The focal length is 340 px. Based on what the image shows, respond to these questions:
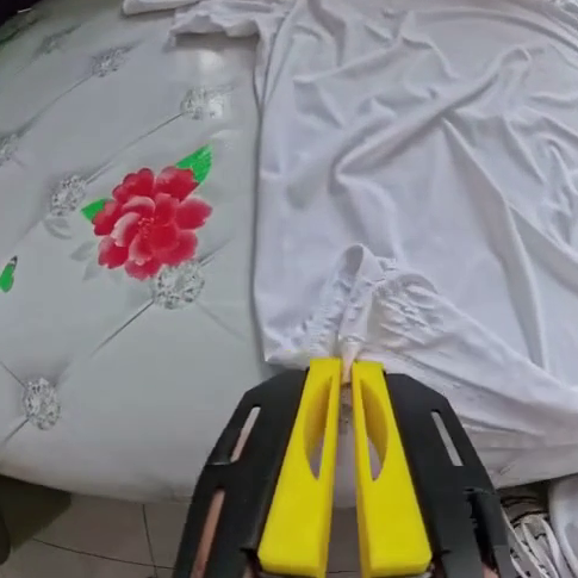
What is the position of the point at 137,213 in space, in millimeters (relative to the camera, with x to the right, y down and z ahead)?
(-99, -52, 213)

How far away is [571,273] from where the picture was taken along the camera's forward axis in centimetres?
19.3

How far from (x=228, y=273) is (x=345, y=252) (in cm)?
6.9

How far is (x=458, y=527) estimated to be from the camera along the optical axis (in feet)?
0.170

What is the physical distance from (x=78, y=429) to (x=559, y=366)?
0.323m

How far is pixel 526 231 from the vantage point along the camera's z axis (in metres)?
0.201

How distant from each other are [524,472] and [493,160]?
0.772 feet

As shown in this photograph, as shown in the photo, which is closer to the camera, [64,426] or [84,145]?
[64,426]

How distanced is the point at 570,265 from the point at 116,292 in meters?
0.314

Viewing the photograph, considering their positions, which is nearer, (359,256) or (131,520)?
(359,256)

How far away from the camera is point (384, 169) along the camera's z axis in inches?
8.35

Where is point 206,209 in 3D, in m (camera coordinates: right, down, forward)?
(-0.052, -0.051, 0.212)

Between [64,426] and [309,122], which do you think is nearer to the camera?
[64,426]

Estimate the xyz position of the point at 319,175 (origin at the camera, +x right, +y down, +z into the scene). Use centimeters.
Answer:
(1.7, -7.1, 20.7)

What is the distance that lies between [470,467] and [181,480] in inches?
6.81

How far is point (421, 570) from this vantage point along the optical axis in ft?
0.153

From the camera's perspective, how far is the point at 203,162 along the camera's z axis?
22.1 cm

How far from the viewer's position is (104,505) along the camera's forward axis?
2.837ft

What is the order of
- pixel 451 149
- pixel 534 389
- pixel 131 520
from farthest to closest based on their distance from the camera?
pixel 131 520 → pixel 451 149 → pixel 534 389

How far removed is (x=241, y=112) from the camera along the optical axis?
0.754ft

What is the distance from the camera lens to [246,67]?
0.791 feet

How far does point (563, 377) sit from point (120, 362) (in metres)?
0.289

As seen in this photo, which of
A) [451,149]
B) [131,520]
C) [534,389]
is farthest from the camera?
[131,520]
